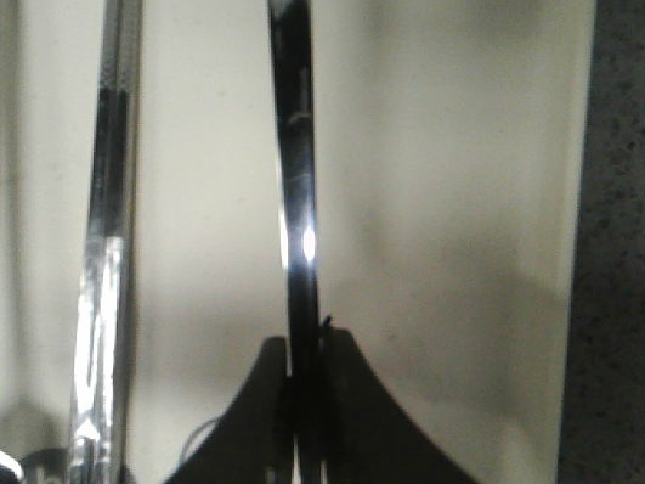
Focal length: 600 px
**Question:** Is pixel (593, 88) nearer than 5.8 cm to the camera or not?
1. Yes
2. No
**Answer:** 2

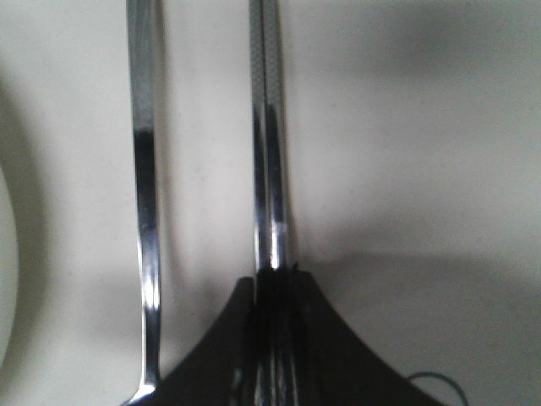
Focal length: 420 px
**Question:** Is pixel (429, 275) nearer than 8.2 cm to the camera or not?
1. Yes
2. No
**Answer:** 2

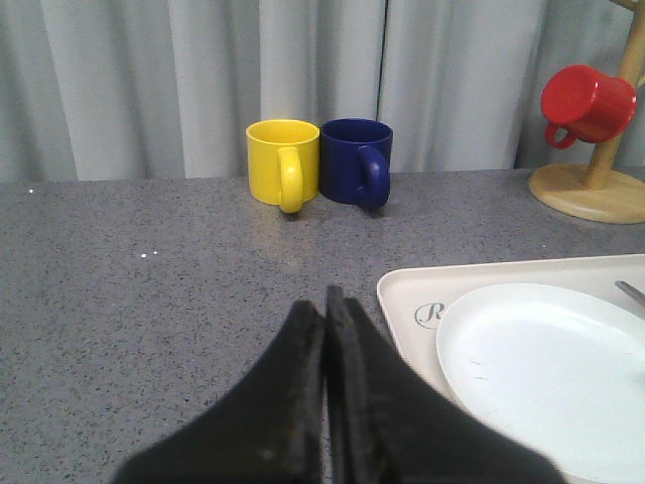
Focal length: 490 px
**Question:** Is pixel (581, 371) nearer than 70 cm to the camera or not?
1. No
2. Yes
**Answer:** 2

